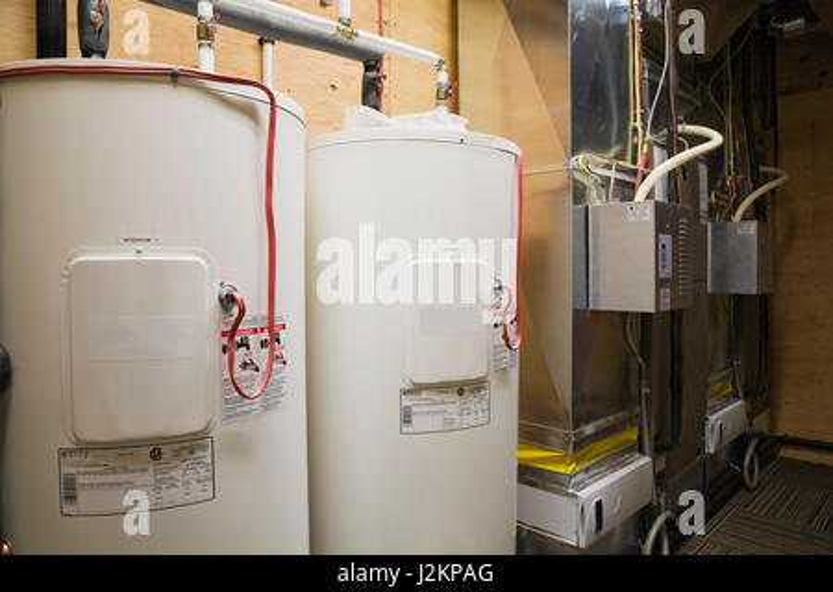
How far does the camera sit from the white electrical cable at x=680, y=158 in meters? Leave out the unit.

2.11

Looking at this photo, is the red insulated wire at x=517, y=271 or the electrical control box at x=637, y=256 farther from where the picture was taken?

electrical control box

For this image, is the camera closer to the warning label sticker at x=136, y=474 or not, when compared with the smaller white water heater tank at x=411, y=341? (yes/no)

yes

